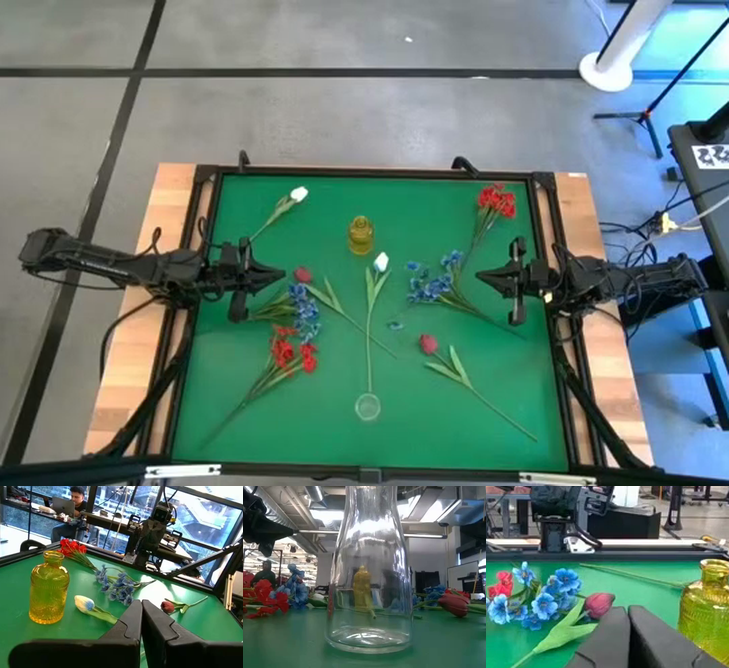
Pixel (583, 606) appears at a camera distance of twenty inches.
The front-to-back separation from pixel (565, 596) back to pixel (520, 560) is nine inches.
Checking pixel (674, 632) against pixel (550, 525), the farther from the camera turns out to be pixel (550, 525).
